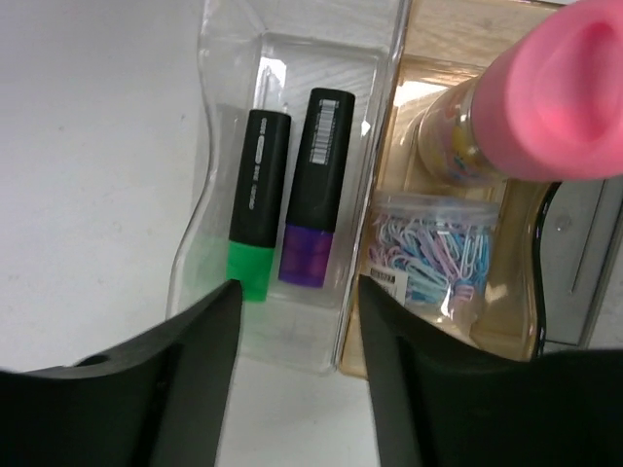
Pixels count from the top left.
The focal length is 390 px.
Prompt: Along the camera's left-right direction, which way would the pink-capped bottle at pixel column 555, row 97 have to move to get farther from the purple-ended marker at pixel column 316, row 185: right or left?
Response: right

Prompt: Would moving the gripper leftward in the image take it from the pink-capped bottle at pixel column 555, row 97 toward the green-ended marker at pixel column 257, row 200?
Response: yes

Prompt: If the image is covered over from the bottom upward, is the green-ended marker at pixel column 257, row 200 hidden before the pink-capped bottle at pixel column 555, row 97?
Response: yes

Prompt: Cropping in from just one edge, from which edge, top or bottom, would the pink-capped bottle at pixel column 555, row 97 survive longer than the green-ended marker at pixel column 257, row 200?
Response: bottom

